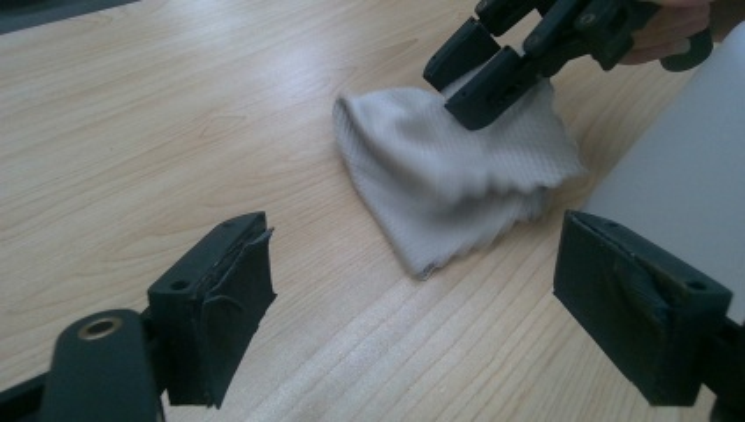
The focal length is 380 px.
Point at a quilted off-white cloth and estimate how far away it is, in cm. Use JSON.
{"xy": [448, 180], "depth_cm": 20.3}
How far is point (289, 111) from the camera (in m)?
0.262
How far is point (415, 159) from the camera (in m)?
0.208
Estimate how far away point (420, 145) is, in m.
0.214
